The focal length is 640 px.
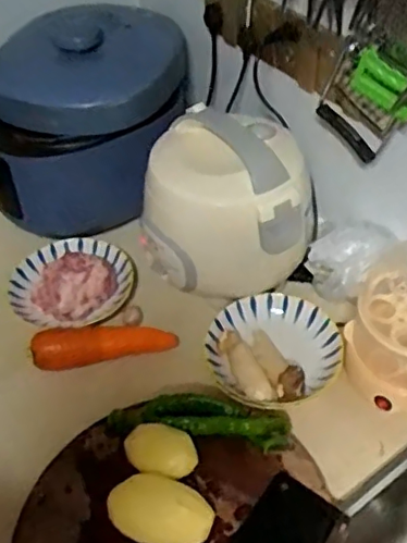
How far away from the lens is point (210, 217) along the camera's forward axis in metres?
0.79

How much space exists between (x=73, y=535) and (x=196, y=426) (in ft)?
0.54

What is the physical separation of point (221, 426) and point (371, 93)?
1.373ft

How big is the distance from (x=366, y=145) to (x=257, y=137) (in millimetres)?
144

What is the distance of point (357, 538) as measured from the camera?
0.82 metres

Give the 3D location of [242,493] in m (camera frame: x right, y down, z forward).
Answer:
(0.041, 0.233, 0.687)

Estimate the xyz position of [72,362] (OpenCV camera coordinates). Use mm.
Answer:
(-167, 116, 836)

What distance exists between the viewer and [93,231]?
1028 millimetres

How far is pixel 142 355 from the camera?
0.88 m

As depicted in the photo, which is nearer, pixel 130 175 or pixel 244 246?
pixel 244 246

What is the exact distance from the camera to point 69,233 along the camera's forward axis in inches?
40.40

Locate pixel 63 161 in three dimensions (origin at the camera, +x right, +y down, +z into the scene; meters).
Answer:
(-0.194, -0.153, 0.898)

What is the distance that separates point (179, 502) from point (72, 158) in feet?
1.60

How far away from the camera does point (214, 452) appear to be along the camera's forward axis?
2.334 ft

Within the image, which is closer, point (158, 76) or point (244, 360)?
point (244, 360)

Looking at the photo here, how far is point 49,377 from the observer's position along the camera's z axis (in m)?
0.87

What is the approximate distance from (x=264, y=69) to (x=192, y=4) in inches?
8.98

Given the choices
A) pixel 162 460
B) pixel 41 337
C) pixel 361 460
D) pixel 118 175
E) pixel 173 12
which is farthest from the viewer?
pixel 173 12

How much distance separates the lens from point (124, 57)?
92.4cm

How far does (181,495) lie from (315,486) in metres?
0.15

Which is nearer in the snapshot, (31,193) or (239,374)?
(239,374)

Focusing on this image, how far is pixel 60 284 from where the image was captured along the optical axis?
34.74 inches

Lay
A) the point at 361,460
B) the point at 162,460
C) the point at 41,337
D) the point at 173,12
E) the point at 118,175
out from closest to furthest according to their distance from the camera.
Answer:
the point at 162,460, the point at 361,460, the point at 41,337, the point at 118,175, the point at 173,12
